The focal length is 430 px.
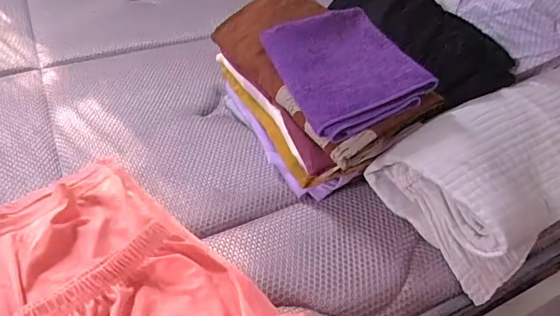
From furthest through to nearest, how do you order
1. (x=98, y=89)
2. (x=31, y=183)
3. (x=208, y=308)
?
(x=98, y=89), (x=31, y=183), (x=208, y=308)

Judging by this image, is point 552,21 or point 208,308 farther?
point 552,21

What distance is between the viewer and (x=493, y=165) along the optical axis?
1.403 feet

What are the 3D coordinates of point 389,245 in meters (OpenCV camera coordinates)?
(0.119, 0.095, 0.461)

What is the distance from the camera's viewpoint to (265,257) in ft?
1.460

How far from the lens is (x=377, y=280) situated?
432 millimetres

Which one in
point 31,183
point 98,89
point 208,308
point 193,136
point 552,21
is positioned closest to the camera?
point 208,308

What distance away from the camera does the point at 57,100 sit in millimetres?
646

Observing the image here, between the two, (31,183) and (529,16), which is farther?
(31,183)

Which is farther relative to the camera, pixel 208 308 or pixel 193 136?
pixel 193 136

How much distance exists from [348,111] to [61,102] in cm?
43.8

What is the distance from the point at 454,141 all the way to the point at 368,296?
7.09 inches

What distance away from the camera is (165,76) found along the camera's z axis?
2.300 ft

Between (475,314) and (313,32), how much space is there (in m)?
0.350

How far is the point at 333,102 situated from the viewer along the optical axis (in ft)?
1.462

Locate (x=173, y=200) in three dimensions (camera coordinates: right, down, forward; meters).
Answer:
(-0.124, 0.050, 0.508)

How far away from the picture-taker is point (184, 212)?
49.6cm

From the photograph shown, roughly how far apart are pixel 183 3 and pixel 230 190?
0.538m

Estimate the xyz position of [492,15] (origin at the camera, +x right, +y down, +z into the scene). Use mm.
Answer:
(256, -171, 517)

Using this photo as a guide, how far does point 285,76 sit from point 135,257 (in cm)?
23.9

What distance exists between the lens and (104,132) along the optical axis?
0.594 meters

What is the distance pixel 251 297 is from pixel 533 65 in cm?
42.4

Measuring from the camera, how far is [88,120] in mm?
614
